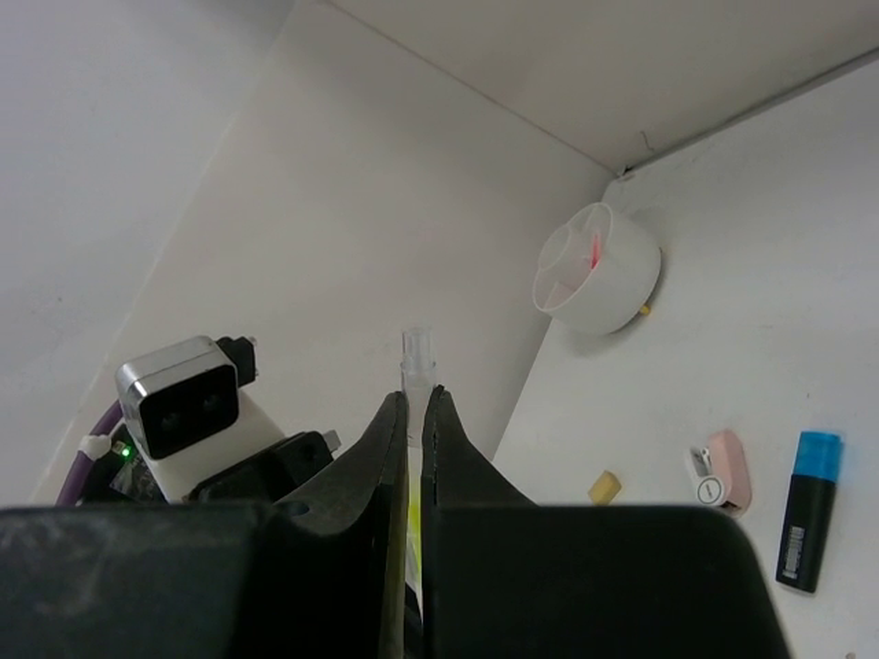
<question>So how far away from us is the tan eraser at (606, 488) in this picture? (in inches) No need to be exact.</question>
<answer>The tan eraser at (606, 488) sits about 21 in away.</answer>
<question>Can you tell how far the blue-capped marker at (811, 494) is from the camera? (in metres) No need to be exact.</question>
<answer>Estimated at 0.35 m.</answer>
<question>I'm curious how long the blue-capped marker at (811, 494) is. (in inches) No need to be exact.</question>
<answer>About 4 in, I think.</answer>
